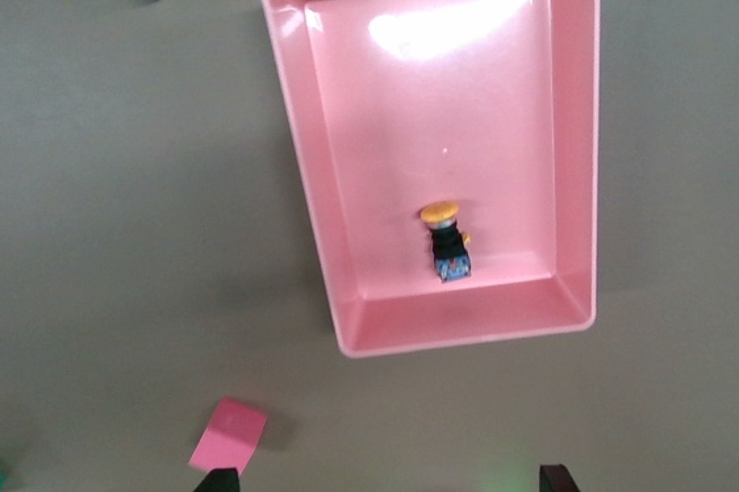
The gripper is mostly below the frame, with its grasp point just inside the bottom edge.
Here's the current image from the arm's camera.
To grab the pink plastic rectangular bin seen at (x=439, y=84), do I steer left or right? Right!
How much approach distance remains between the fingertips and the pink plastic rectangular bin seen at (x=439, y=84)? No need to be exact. Looks like 0.34 m.
